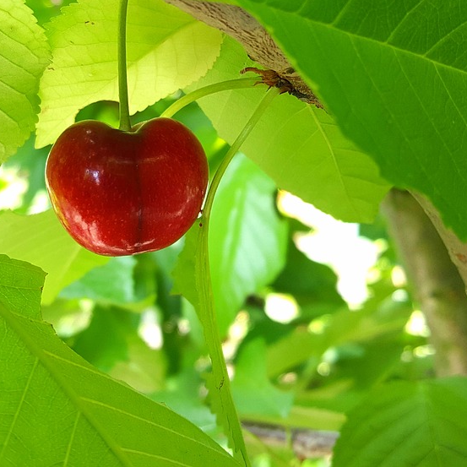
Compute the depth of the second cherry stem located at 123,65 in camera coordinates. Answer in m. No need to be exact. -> 0.17 m.
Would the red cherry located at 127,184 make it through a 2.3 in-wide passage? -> Yes.
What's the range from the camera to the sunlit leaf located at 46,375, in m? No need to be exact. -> 0.15 m.
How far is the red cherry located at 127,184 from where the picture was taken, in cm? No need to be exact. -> 17 cm.
